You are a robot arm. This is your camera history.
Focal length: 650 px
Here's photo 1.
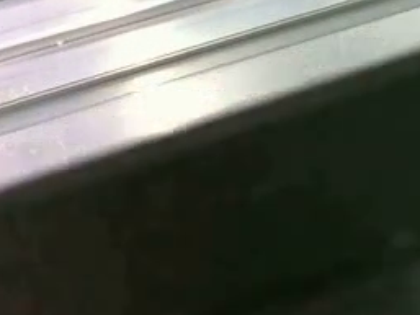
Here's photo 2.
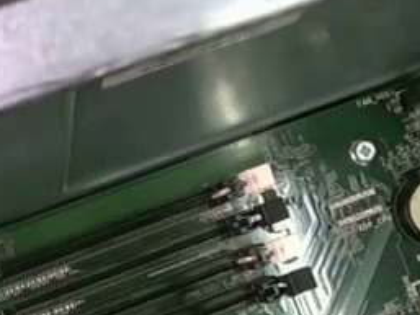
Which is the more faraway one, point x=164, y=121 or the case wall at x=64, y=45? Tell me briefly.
Point x=164, y=121 lies farther out.

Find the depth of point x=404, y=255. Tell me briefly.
Its depth is about 21.1 cm.

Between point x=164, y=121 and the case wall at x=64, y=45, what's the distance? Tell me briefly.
9.6 cm

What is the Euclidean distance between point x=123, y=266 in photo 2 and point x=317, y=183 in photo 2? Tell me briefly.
It comes to 6.6 cm.

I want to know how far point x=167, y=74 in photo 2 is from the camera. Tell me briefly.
10.1 cm, roughly.

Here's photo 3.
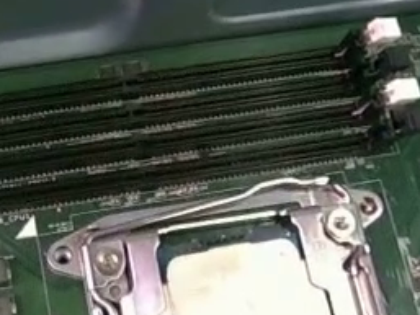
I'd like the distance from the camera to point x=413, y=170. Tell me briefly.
About 22.0 cm from the camera.

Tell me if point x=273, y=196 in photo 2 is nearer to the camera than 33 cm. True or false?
true

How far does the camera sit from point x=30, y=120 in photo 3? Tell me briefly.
About 19.8 cm.

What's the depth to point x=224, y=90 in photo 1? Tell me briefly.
Approximately 22.0 cm.

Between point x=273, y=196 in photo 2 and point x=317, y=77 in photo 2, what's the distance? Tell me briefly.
I'd say 4.6 cm.

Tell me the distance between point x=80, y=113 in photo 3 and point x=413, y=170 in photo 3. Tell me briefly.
Looks like 10.7 cm.

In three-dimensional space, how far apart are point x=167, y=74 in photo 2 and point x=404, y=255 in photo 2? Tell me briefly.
Somewhere around 13.6 cm.

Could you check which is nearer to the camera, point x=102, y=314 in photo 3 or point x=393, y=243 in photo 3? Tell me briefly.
Going with point x=102, y=314 in photo 3.

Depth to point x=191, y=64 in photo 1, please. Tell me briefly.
About 21.9 cm from the camera.

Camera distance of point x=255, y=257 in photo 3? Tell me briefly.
That's 19.0 cm.

